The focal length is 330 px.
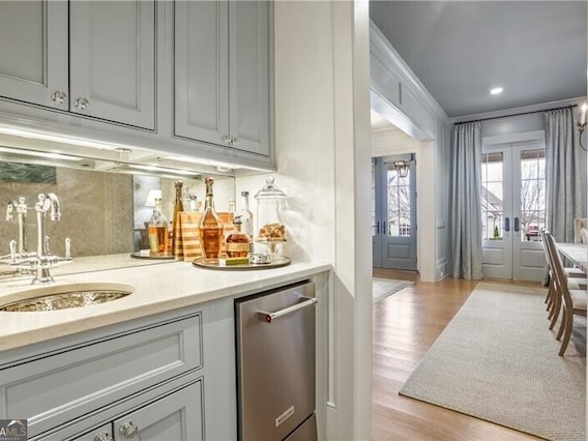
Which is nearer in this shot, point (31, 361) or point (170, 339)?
point (31, 361)

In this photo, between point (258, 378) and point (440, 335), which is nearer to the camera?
point (258, 378)

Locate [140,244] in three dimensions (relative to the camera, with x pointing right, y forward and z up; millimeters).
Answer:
(-813, 1720, -128)

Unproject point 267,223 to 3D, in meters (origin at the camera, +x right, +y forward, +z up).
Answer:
(-0.15, 1.82, -0.01)

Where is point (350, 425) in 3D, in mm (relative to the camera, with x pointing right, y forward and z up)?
(263, 1522, -961)

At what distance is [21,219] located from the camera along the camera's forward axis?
126cm

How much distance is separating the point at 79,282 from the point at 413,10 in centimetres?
321

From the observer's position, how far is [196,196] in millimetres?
1927

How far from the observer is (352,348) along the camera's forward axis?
1.52 metres

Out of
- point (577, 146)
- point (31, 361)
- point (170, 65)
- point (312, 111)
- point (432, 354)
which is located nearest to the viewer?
point (31, 361)

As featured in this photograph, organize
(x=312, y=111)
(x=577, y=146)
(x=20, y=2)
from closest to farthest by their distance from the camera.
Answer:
(x=20, y=2), (x=312, y=111), (x=577, y=146)

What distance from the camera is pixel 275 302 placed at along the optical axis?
1280 mm

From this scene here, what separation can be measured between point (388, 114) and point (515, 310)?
279 cm

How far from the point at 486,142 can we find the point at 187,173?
5.61 metres

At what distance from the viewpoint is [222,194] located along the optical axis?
2019 millimetres

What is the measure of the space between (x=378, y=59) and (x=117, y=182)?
295 centimetres

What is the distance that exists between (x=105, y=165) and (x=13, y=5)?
28.7 inches

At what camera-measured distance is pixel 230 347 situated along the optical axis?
1.13m

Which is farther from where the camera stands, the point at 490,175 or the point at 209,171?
the point at 490,175

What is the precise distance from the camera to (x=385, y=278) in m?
5.84

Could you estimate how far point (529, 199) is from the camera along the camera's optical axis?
544cm

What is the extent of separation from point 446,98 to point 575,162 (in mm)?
2151

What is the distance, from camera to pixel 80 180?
4.88 feet
